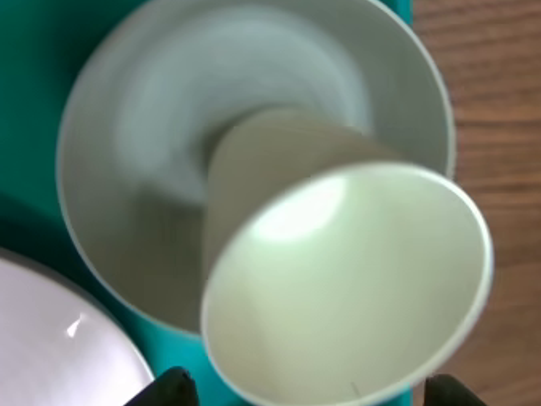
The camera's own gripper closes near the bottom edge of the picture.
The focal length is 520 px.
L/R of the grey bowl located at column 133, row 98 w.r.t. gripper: Left
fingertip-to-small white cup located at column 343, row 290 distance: 3 inches
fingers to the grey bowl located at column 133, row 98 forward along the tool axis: 4 inches
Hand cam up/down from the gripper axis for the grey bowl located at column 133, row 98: Up
